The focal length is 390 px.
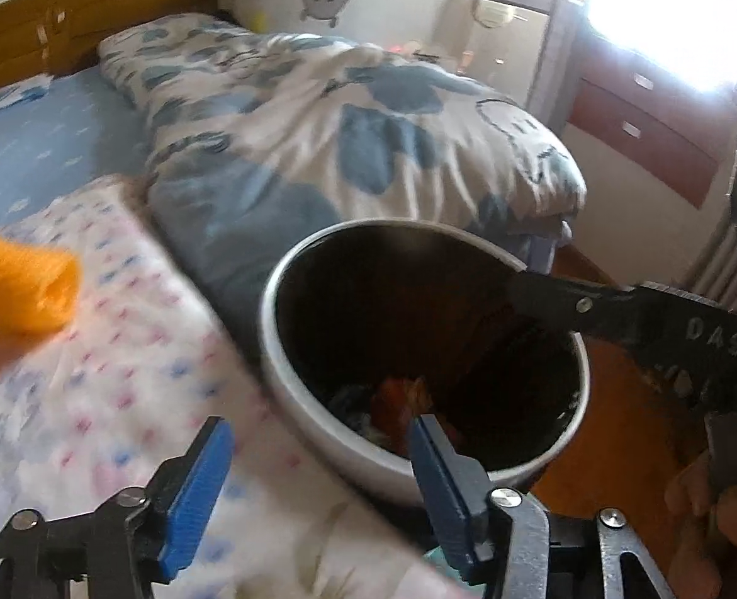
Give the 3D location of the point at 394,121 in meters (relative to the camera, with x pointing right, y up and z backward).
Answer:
(0.032, 0.193, -0.391)

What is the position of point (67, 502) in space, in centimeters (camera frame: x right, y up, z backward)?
(-12.9, -8.8, -11.4)

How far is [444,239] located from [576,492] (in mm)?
885

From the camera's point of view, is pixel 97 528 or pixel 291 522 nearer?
pixel 97 528

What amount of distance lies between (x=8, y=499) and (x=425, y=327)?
1.010 ft

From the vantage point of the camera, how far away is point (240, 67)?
0.790m

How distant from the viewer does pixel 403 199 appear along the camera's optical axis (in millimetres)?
336

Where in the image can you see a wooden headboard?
(53, 37)

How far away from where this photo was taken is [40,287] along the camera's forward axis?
0.151 meters

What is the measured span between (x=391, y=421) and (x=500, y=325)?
111mm

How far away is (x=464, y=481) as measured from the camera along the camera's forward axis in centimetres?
8.2

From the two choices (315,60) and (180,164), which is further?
(315,60)

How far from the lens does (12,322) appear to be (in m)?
0.151

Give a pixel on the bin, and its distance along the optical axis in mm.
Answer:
(298, 396), 160 mm

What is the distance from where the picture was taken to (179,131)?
0.366m

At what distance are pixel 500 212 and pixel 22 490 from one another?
0.462 meters

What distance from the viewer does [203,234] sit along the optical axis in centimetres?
28.3

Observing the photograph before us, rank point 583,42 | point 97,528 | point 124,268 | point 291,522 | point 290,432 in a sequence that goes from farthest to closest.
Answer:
point 583,42 → point 124,268 → point 290,432 → point 291,522 → point 97,528

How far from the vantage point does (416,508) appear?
15.9 centimetres

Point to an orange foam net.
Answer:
(18, 283)
